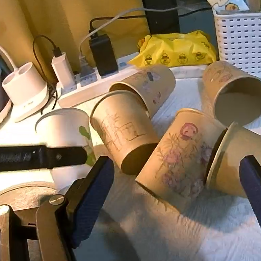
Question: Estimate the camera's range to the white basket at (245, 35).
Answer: 24.7 cm.

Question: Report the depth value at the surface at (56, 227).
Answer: 7.0 cm.

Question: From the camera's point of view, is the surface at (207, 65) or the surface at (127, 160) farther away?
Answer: The surface at (207, 65).

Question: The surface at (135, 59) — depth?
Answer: 34.0 cm.

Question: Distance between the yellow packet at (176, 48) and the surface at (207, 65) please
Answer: 5.9 cm.

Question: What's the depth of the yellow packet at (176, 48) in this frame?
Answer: 31.5 cm.

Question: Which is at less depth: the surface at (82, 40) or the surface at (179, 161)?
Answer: The surface at (179, 161).

